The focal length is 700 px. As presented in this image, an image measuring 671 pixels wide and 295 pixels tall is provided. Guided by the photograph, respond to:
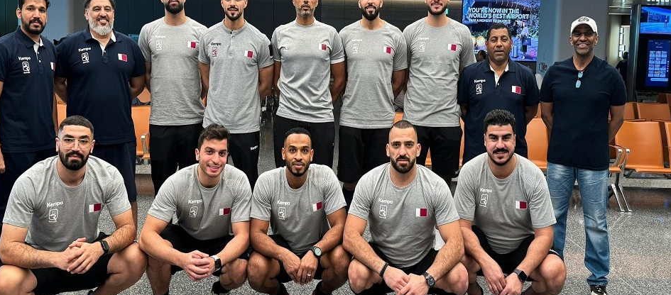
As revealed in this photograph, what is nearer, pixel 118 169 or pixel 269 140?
pixel 118 169

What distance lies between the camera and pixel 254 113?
4.54 metres

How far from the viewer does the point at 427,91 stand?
4.64 metres

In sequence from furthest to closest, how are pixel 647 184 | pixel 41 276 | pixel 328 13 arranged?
pixel 328 13 > pixel 647 184 > pixel 41 276

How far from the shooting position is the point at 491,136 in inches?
145

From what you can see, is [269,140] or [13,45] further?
[269,140]

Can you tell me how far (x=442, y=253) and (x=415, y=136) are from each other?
2.02 ft

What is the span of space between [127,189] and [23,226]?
1231mm

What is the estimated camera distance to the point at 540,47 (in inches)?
508

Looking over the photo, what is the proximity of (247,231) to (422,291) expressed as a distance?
0.98 m

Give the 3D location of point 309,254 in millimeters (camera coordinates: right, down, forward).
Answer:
(-132, 553, 3626)

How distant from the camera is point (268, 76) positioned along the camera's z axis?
4.67 metres

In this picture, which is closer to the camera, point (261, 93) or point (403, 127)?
point (403, 127)

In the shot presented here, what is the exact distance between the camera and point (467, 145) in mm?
4554

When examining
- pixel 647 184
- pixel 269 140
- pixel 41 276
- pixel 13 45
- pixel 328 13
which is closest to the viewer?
pixel 41 276

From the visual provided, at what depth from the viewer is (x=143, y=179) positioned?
795 centimetres

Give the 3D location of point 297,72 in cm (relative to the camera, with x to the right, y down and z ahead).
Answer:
(-24, -49, 453)

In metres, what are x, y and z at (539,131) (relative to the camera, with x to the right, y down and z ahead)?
(2.14, -0.17, 7.30)

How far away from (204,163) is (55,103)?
1.44 meters

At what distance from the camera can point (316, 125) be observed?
180 inches

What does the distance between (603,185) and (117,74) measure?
310cm

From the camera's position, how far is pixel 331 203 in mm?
3804

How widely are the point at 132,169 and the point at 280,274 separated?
1508 millimetres
